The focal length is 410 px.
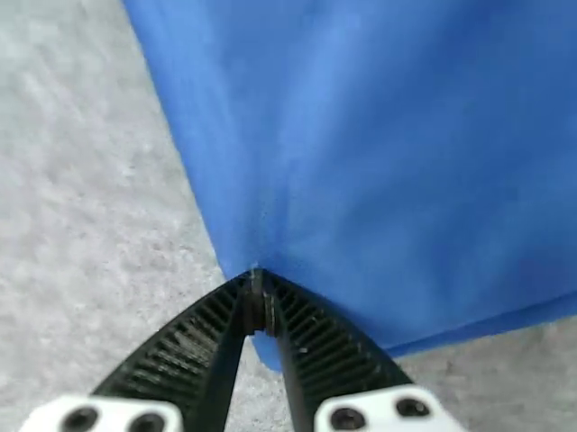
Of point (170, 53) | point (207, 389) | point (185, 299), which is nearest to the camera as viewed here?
point (207, 389)

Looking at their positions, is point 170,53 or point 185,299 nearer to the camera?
point 170,53

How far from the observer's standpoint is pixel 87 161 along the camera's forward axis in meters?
0.134

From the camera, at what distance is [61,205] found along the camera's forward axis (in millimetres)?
137

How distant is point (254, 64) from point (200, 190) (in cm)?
4.3

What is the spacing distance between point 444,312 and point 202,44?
0.111 m

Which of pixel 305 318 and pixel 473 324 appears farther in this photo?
pixel 473 324

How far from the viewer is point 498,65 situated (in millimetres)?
116

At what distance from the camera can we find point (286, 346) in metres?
0.096

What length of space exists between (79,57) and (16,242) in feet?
0.214

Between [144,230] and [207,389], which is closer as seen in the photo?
[207,389]

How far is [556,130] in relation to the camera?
0.119m

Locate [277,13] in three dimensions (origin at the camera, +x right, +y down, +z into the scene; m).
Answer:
(0.000, -0.056, 0.115)

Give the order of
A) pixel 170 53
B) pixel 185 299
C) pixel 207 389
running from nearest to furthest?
pixel 207 389 → pixel 170 53 → pixel 185 299

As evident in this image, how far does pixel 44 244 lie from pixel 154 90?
0.064 m

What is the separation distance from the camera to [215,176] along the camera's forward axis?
0.128m

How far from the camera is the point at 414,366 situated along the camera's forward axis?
147mm

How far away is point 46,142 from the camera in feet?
0.437

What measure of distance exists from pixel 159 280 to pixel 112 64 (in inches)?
2.82

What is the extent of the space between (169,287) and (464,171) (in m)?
0.103

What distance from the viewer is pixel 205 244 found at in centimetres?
13.9

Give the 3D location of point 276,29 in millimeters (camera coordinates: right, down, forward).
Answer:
(-1, -52, 116)

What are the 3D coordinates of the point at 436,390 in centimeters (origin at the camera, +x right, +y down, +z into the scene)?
(5.7, 6.4, 14.8)
